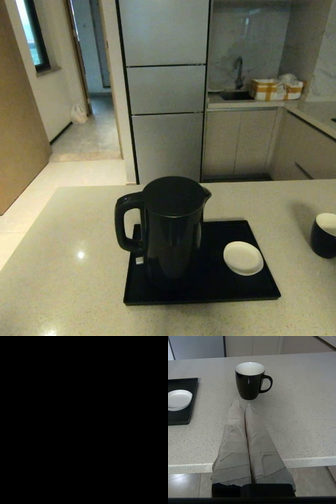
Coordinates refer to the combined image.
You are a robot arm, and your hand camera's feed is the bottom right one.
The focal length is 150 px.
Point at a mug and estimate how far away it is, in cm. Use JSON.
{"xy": [250, 380], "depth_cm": 42.7}
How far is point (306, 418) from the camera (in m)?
0.419
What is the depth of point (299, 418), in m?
0.418
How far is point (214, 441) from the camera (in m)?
0.371
